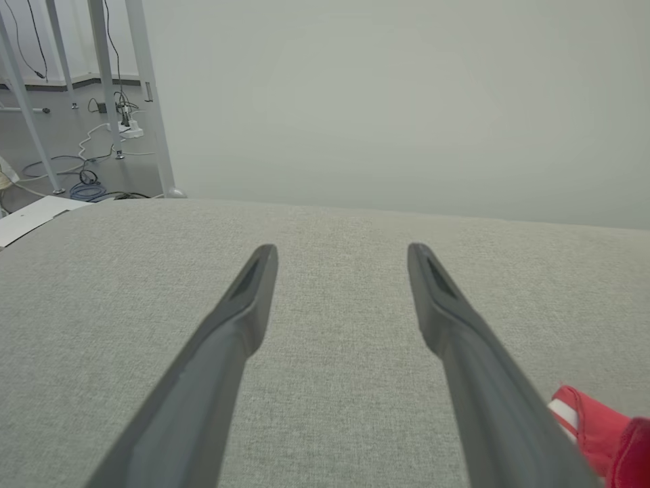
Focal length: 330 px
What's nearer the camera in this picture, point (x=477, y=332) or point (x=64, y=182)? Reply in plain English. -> Closer: point (x=477, y=332)
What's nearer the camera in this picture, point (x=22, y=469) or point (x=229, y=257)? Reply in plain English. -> Closer: point (x=22, y=469)
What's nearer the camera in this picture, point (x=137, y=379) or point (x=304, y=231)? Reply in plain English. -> Closer: point (x=137, y=379)
